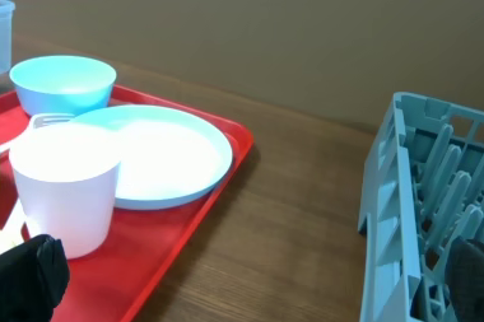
[request] Camera distance of the pink cup at pixel (64, 190)?
A. 0.69 meters B. 0.27 meters C. 0.43 meters D. 1.11 meters
[reply] B.
[request] What length does the pink cup at pixel (64, 190) have?
A. 0.05 meters B. 0.10 meters
[reply] B.
